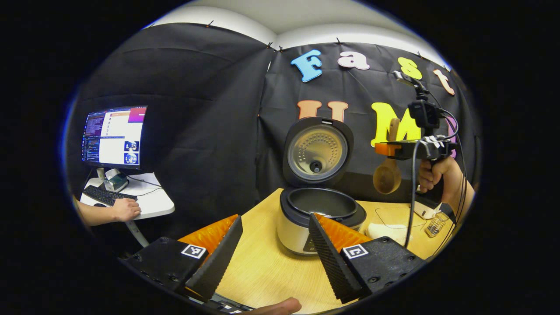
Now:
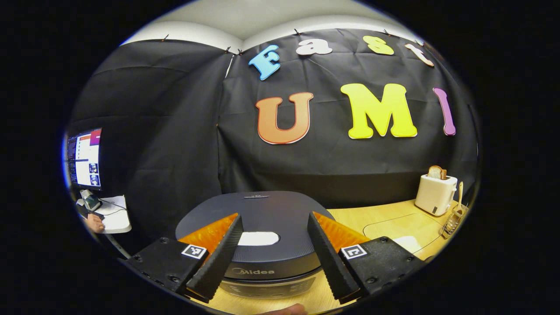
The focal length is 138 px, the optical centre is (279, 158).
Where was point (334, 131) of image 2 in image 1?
[360, 138]
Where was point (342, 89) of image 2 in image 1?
[372, 106]
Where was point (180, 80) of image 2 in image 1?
[226, 68]
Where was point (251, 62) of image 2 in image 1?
[293, 62]
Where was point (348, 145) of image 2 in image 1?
[369, 151]
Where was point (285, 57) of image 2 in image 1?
[326, 64]
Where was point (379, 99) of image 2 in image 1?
[400, 120]
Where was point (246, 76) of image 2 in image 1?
[288, 74]
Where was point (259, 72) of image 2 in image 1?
[301, 74]
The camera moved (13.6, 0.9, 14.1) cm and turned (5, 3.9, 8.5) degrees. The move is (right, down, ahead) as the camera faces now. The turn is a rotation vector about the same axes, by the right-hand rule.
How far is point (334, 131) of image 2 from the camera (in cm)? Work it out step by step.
In image 1: (360, 138)
Lens distortion: too large to triangulate
Depth by eye ~ 55.3 cm
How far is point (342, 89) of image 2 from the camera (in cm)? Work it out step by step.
In image 1: (372, 106)
Lens distortion: too large to triangulate
Depth by eye ~ 51.3 cm
